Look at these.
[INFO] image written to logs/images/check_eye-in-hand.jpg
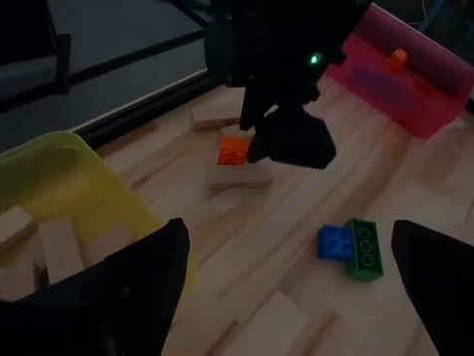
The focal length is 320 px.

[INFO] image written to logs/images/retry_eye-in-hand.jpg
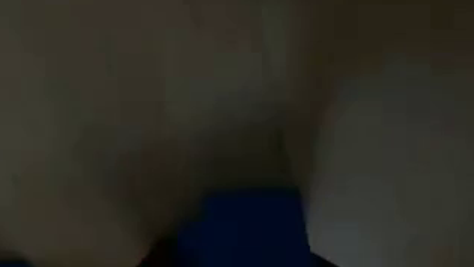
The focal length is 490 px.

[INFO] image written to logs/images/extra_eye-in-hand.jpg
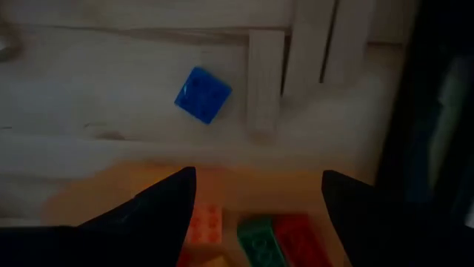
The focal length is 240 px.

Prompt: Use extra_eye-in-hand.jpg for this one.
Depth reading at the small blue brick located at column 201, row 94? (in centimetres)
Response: 17.8 cm

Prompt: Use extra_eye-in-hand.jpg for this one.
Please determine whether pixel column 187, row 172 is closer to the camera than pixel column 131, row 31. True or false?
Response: true

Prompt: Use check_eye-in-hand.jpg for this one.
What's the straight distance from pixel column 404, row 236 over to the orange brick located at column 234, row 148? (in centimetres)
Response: 29.2 cm

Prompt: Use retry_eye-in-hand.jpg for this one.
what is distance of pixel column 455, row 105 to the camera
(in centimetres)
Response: 8.6 cm

